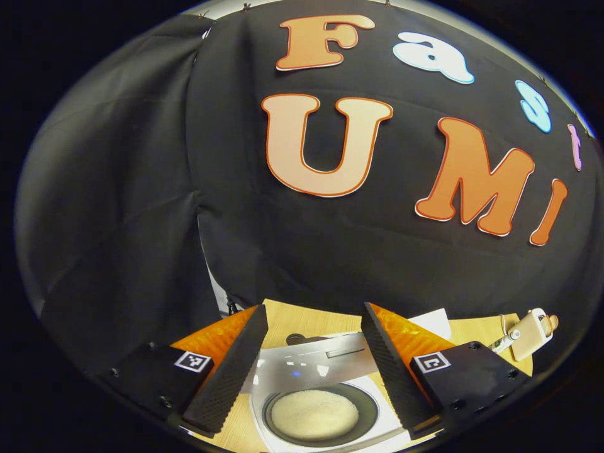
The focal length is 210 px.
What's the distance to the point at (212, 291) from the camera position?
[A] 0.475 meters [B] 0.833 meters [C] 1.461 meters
[B]
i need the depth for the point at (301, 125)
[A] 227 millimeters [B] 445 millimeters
[B]
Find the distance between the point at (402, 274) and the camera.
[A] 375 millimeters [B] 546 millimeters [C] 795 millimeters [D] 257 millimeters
[B]
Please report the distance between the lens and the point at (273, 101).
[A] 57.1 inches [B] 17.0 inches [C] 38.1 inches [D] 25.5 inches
[B]
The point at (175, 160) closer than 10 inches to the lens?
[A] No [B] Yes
[A]
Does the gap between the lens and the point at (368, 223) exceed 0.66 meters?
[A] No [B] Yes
[A]
